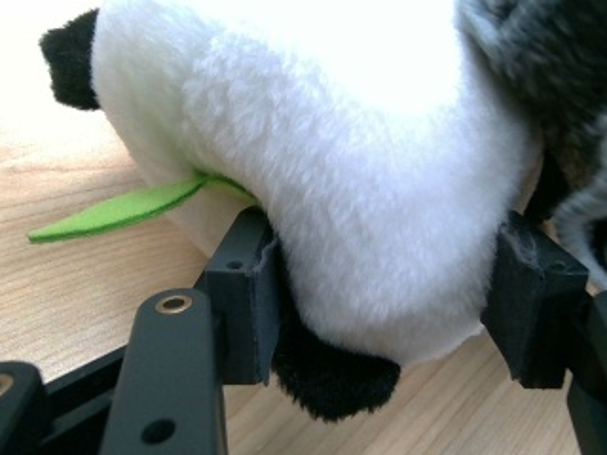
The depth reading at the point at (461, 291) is 86 millimeters.
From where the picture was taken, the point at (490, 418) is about 151 millimeters away.
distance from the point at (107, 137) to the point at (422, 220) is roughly 142 millimeters
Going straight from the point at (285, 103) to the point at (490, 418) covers 141 millimeters.
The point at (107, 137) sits 178 millimeters from the camera.
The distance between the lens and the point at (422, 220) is 94 millimeters.
